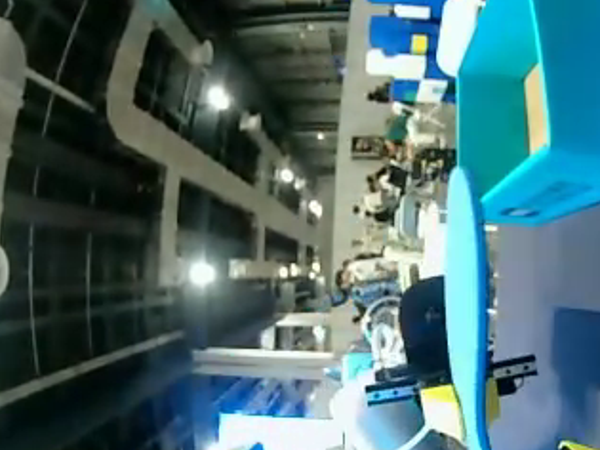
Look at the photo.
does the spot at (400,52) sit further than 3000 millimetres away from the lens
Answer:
yes
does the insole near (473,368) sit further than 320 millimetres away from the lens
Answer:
no
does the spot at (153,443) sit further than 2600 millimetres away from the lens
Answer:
yes
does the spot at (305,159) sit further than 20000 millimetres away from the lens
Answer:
no
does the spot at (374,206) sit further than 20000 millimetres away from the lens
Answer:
no
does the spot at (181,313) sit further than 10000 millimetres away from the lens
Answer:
no
